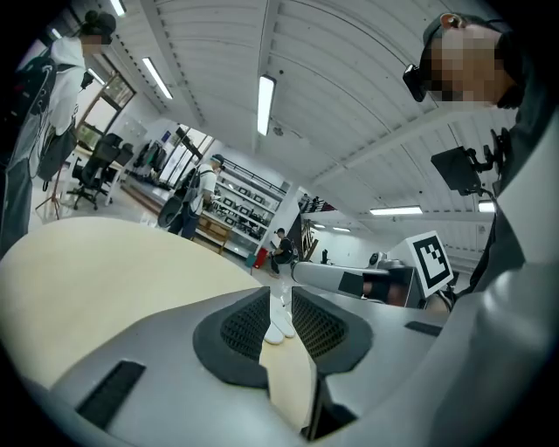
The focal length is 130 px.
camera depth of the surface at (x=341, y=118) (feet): 5.0
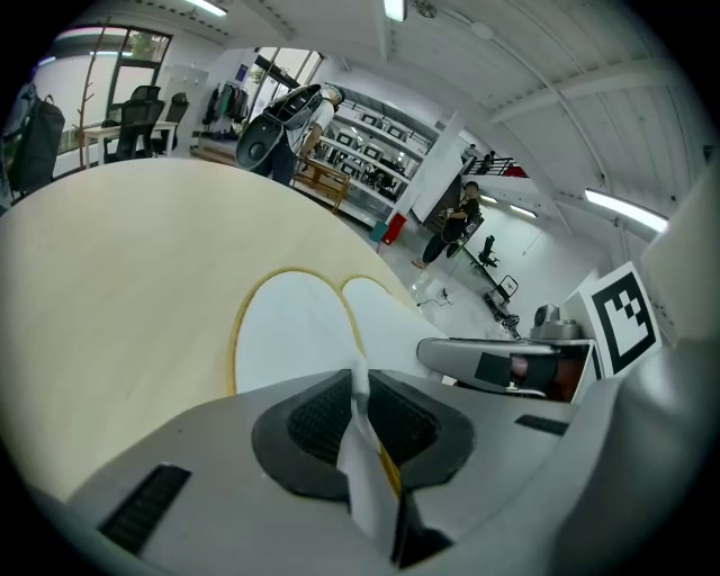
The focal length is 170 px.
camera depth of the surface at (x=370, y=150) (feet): 7.0
